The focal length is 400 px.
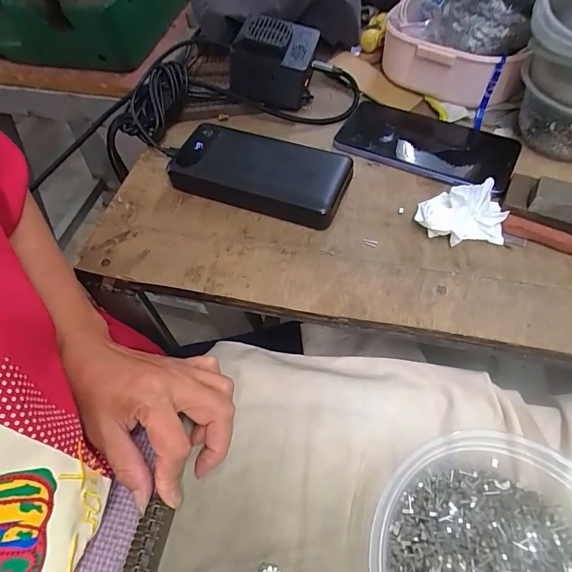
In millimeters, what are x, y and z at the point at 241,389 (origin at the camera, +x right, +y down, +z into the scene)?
(-33, 78, 299)

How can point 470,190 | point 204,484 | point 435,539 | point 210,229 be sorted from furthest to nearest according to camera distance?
point 210,229
point 470,190
point 204,484
point 435,539

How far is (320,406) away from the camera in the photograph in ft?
0.951

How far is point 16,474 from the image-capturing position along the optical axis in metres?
0.185

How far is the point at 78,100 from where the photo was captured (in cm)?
56.4

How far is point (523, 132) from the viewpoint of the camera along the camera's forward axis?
377 millimetres

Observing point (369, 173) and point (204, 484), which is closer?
point (204, 484)

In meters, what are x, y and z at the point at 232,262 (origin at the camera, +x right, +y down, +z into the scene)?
(-0.044, -0.019, 0.325)

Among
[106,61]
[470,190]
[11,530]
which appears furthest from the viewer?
[106,61]

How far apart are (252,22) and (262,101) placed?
2.85 inches

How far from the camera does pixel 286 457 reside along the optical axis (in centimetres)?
26.8

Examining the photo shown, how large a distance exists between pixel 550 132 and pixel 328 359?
274mm

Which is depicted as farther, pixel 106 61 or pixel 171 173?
pixel 106 61

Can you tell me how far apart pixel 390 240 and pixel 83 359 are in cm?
24.2

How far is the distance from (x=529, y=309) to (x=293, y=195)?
0.655ft

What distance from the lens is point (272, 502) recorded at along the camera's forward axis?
255 mm

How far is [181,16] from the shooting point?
2.047 feet

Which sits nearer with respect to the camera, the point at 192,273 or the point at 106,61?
the point at 192,273

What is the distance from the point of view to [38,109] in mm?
608

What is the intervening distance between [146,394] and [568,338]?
28.2cm

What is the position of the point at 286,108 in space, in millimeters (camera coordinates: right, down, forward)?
(0, -189, 425)

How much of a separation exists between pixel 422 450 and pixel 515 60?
34.7 cm

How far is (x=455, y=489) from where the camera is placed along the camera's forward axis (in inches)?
9.38
